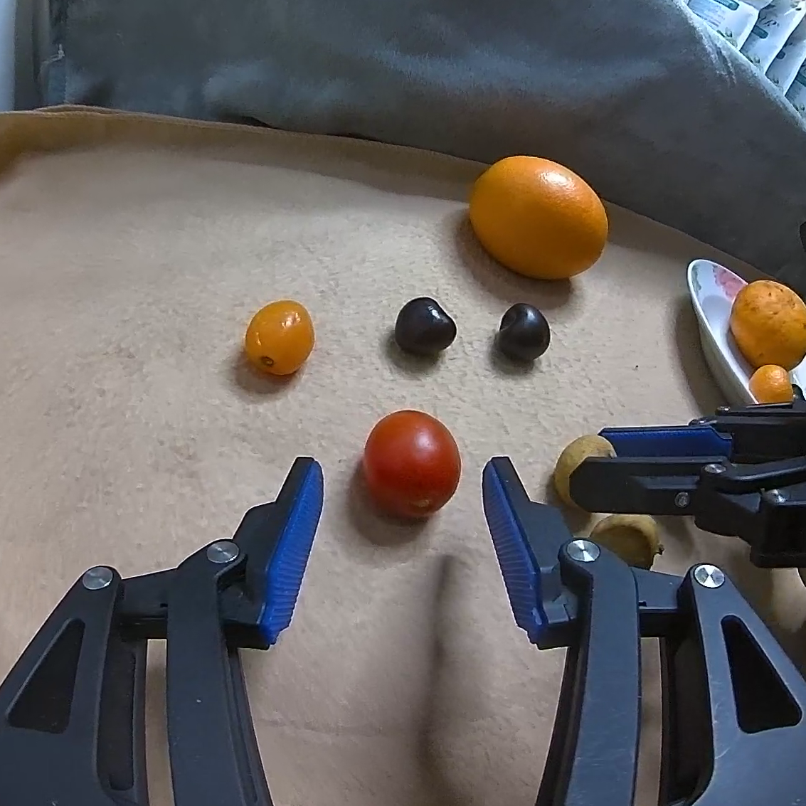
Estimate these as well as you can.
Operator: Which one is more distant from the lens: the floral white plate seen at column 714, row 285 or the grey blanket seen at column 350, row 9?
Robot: the floral white plate
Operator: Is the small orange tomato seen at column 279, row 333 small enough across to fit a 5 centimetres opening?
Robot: yes
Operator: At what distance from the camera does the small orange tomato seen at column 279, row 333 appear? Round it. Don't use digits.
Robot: fourteen centimetres
